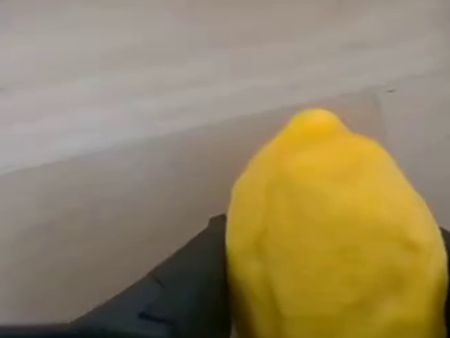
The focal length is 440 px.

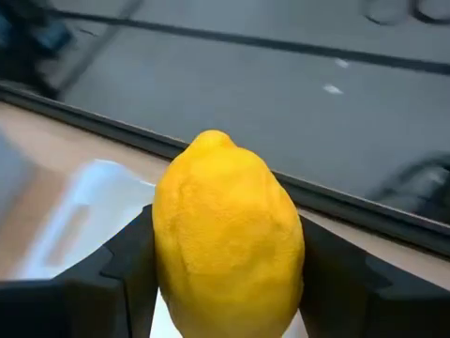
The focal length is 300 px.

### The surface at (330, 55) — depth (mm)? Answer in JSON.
{"estimate_mm": 1518}

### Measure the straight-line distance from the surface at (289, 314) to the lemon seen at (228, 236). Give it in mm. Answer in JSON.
{"estimate_mm": 29}

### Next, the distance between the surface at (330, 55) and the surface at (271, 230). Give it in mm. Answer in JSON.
{"estimate_mm": 1625}

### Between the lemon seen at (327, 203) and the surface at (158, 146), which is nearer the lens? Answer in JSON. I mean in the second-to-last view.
{"estimate": "lemon seen at (327, 203)"}

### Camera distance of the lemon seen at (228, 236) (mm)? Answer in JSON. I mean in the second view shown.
{"estimate_mm": 75}

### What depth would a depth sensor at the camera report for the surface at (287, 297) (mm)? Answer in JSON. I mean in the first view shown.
{"estimate_mm": 78}

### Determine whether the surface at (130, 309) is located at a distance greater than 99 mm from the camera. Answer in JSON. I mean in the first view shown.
{"estimate": false}

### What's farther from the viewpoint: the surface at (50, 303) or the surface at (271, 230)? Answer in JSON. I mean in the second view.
{"estimate": "surface at (271, 230)"}

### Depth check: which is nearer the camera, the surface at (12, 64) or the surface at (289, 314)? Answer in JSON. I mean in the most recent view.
{"estimate": "surface at (289, 314)"}

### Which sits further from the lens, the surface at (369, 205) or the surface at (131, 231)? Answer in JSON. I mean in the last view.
{"estimate": "surface at (369, 205)"}

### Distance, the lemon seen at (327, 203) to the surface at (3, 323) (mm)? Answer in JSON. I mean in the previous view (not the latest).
{"estimate_mm": 91}

